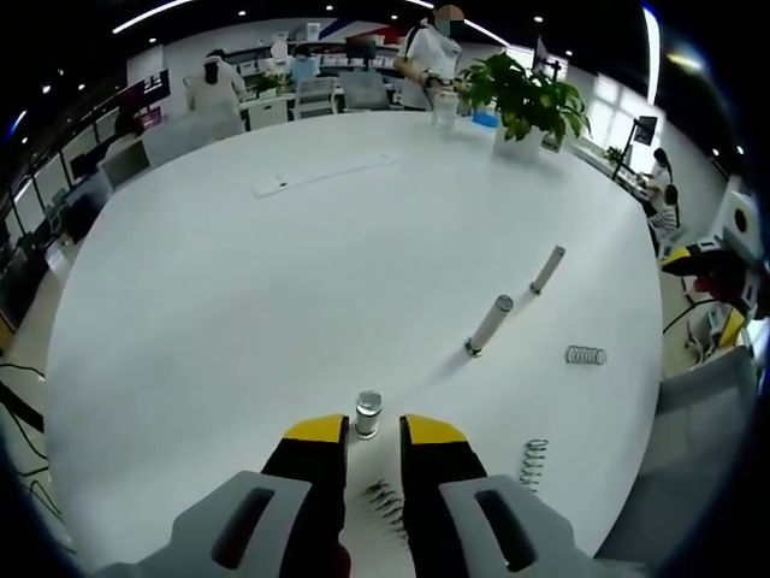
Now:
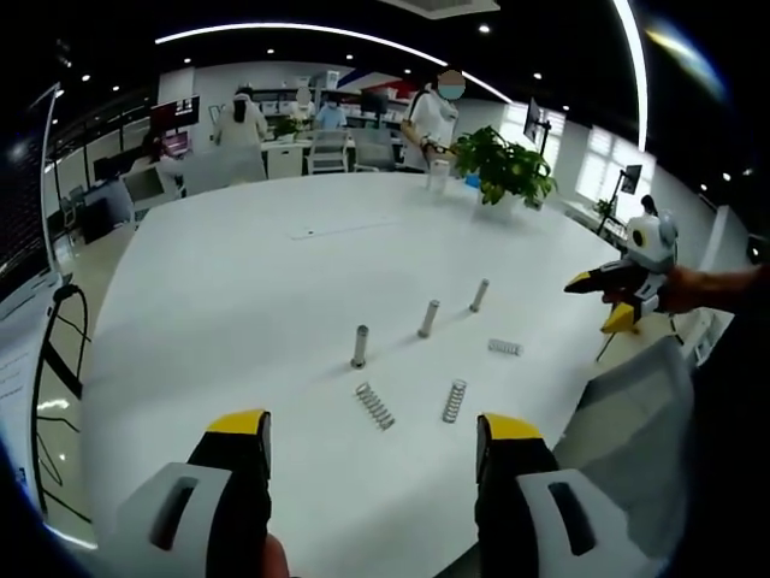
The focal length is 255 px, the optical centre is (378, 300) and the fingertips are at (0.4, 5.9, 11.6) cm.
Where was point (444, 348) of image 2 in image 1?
[508, 364]
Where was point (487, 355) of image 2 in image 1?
[566, 371]
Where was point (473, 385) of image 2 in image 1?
[554, 435]
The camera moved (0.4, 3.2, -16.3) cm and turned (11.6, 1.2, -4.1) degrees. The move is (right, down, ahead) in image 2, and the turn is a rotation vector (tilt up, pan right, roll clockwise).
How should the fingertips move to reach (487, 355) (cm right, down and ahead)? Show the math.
In image 1: (566, 371)
Lens distortion: too large to triangulate
Estimated depth ≈ 31.9 cm
Right of the camera ≈ 15.0 cm
Down from the camera ≈ 7.5 cm
Offset = (right, down, depth) - fingertips = (15.0, 7.5, 31.9) - (0.4, 5.9, 11.6) = (14.6, 1.6, 20.3) cm
Between the fingers? no
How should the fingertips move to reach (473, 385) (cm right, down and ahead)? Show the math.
In image 1: (554, 435)
Lens distortion: too large to triangulate
Estimated depth ≈ 27.8 cm
Right of the camera ≈ 11.4 cm
Down from the camera ≈ 10.2 cm
Offset = (right, down, depth) - fingertips = (11.4, 10.2, 27.8) - (0.4, 5.9, 11.6) = (11.0, 4.3, 16.2) cm
Between the fingers? no
